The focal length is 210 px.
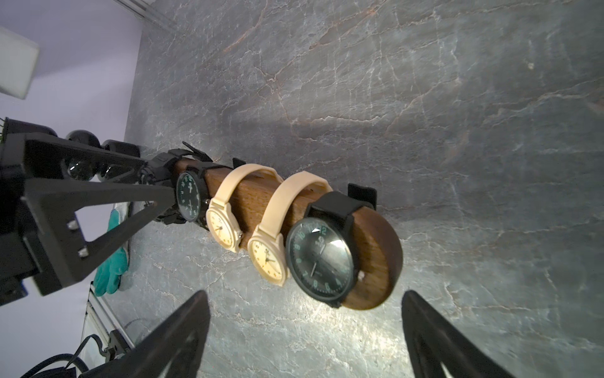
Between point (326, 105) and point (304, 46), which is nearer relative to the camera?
point (326, 105)

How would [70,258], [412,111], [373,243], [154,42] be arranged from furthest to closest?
[154,42] > [412,111] > [70,258] > [373,243]

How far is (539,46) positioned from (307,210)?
17.6 cm

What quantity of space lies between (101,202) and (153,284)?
311 millimetres

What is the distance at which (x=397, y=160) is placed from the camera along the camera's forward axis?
17.4 centimetres

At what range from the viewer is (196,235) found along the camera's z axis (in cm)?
32.4

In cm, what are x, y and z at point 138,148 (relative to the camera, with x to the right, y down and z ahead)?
(-38.1, -7.6, 48.9)

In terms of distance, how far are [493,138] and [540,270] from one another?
7.9 cm

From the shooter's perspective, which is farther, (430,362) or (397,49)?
(397,49)

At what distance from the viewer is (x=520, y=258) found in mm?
129

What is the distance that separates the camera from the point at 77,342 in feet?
1.830

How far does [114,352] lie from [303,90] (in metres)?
0.605

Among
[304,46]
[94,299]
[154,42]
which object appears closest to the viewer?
[304,46]

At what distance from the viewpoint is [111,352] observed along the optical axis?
435 mm

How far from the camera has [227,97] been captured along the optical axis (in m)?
0.312

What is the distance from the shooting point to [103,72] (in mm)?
537

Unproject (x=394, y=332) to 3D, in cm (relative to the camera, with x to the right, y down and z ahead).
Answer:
(7.0, 10.6, 16.3)

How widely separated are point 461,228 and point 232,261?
0.246 m

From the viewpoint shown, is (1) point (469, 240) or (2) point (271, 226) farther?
(1) point (469, 240)

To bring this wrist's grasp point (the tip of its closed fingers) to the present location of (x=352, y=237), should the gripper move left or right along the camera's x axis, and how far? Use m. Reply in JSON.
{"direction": "right", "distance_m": 0.022}

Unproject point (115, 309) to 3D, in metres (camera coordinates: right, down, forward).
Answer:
(-0.421, 0.263, 0.473)

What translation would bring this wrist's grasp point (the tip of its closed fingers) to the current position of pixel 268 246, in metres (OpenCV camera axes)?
(-0.020, -0.018, 0.025)

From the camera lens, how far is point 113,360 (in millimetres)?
432

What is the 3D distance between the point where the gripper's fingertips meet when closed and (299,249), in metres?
0.024

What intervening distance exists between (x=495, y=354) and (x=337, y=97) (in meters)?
0.213

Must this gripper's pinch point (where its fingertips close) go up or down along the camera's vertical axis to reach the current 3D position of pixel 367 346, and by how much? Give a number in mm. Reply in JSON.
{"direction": "down", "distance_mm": 73}

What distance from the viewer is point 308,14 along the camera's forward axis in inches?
9.53
